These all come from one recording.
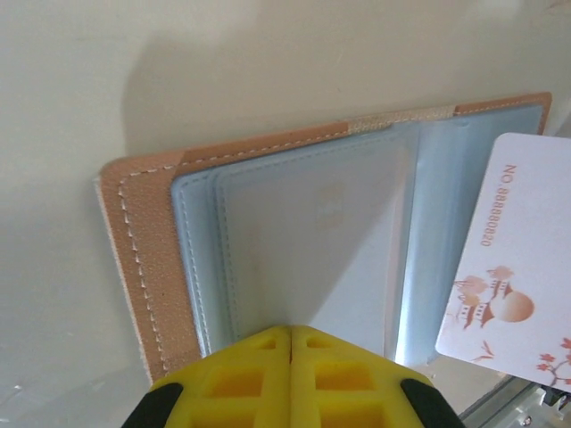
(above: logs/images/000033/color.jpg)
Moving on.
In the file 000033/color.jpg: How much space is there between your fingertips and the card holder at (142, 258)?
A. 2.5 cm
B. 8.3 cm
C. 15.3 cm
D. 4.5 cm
D

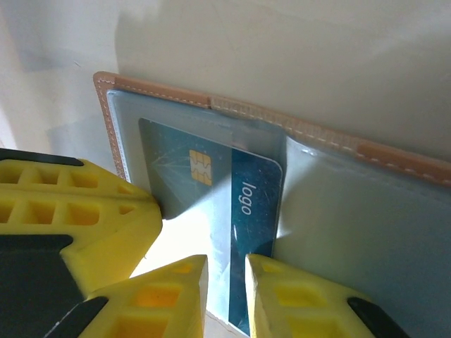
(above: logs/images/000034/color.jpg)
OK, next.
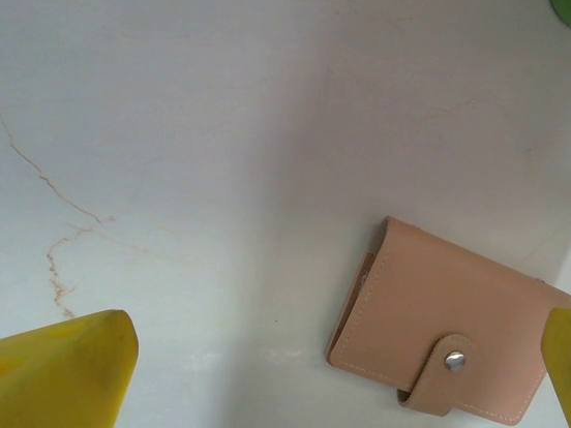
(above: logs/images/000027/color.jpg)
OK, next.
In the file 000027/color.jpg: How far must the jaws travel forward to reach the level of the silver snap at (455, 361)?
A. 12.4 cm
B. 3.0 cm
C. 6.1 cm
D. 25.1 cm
C

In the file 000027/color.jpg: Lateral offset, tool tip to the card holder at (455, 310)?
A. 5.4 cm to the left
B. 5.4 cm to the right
B

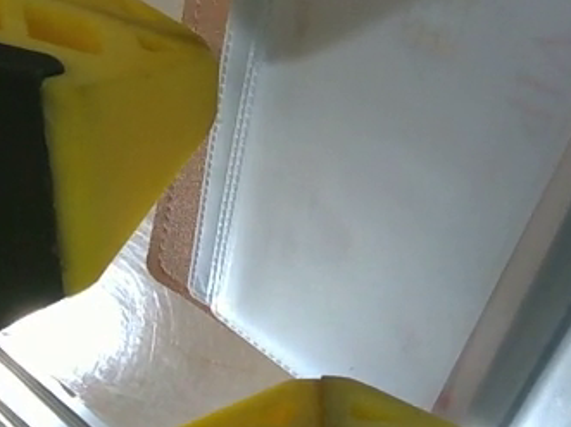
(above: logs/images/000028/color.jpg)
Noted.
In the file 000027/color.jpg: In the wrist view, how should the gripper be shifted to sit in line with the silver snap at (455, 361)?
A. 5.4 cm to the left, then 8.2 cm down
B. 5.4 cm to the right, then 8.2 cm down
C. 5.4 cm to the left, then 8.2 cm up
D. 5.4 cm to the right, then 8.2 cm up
B

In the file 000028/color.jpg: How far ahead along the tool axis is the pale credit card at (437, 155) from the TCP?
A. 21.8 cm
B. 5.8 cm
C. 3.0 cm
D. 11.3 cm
C

